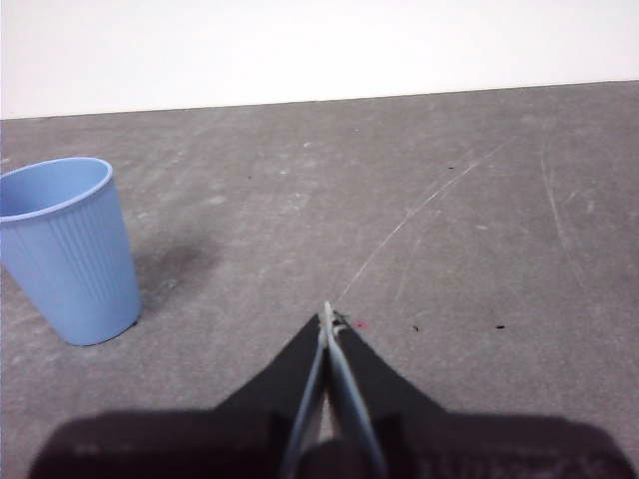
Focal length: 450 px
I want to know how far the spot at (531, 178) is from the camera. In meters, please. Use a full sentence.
The range from the camera to the spot at (531, 178) is 0.449 m.
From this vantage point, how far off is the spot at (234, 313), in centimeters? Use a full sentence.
Relative to the camera, the spot at (234, 313) sits at a depth of 32.0 cm.
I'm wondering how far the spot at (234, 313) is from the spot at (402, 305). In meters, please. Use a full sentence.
In the real scene, the spot at (402, 305) and the spot at (234, 313) are separated by 0.119 m, point to point.
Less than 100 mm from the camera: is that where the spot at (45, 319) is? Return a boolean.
false
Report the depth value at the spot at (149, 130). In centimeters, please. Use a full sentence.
In this image, the depth of the spot at (149, 130) is roughly 67.8 cm.
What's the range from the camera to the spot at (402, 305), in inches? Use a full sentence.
From the lens, the spot at (402, 305) is about 12.3 in away.
